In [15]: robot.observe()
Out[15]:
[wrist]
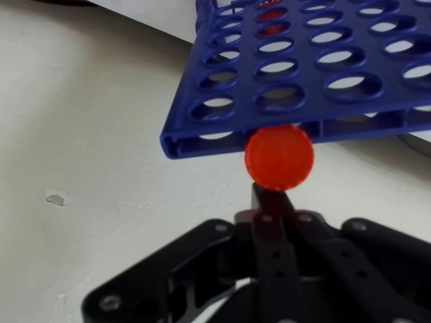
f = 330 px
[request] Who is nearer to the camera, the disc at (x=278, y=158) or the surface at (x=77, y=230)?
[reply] the disc at (x=278, y=158)
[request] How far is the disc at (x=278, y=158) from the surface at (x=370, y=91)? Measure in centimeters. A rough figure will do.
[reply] 5 cm
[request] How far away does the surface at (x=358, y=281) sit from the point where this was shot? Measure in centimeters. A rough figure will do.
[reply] 9 cm
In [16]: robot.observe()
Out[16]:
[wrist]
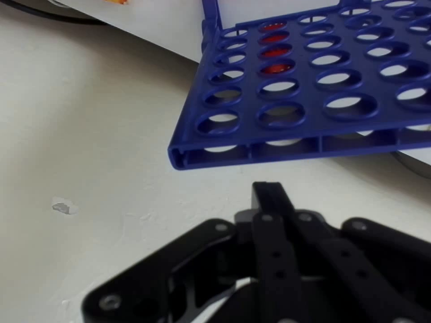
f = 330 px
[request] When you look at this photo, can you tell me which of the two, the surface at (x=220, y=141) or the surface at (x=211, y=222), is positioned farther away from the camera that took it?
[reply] the surface at (x=220, y=141)
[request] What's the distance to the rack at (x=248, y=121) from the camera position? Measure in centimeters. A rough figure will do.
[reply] 18 cm
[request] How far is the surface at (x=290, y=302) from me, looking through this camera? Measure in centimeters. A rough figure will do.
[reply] 8 cm
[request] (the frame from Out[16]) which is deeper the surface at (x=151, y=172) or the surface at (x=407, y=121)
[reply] the surface at (x=151, y=172)
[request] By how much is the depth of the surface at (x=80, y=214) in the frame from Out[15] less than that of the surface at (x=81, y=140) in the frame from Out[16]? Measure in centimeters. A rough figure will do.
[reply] 6 cm
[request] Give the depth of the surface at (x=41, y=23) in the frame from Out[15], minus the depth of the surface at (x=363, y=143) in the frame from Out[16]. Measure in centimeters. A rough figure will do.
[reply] 22 cm
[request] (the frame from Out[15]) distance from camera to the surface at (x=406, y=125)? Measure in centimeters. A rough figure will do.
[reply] 15 cm
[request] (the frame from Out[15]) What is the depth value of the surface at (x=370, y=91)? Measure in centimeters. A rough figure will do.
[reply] 16 cm
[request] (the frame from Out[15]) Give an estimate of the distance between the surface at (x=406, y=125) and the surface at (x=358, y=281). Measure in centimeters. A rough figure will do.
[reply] 9 cm
